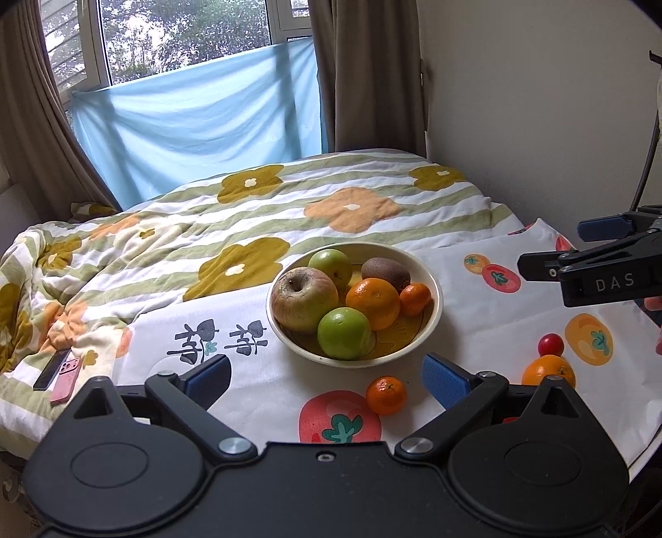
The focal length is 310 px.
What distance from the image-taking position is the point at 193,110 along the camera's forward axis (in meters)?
1.255

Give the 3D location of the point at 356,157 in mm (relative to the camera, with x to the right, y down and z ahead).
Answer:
(123, -542, 1206)

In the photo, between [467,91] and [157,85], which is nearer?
[467,91]

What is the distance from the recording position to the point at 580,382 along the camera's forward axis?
9.92 inches

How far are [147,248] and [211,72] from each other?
958 mm

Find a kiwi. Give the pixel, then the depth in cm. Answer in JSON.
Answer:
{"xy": [385, 271], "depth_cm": 36.3}

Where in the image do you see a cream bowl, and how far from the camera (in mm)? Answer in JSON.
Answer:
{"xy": [430, 315], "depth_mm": 328}

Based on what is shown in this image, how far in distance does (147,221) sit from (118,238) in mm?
134

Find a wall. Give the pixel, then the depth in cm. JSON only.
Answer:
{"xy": [538, 124], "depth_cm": 74.4}

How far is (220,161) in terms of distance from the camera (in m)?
1.455

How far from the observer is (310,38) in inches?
46.25

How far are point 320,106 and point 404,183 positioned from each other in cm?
70.3

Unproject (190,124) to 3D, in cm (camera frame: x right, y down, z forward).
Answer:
(-68.4, -82.1, 129.3)

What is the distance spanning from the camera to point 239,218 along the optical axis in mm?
972

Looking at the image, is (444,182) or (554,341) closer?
(554,341)

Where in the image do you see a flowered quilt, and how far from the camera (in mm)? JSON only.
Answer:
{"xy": [248, 215], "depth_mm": 975}

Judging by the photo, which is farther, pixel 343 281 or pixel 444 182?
pixel 444 182

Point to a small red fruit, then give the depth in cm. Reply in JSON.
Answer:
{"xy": [550, 344], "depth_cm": 27.4}

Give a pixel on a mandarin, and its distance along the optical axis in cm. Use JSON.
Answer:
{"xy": [415, 299], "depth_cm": 32.9}

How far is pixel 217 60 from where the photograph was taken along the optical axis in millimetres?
1132

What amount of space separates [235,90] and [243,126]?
0.202 meters

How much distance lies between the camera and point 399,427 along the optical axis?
0.259 meters

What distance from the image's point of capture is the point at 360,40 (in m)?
1.074
